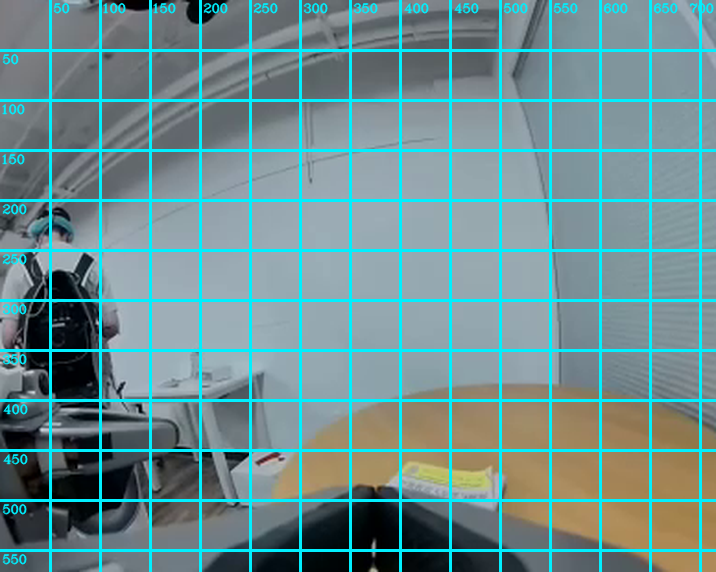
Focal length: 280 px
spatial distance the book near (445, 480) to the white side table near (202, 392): 1.50 m
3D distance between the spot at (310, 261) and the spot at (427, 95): 1.49 m
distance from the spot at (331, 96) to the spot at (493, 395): 2.33 m
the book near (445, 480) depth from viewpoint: 0.39 m
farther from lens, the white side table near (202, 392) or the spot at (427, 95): the spot at (427, 95)
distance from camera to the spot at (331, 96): 2.07 m
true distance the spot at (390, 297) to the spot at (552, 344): 1.10 m
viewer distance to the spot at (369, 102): 1.99 m
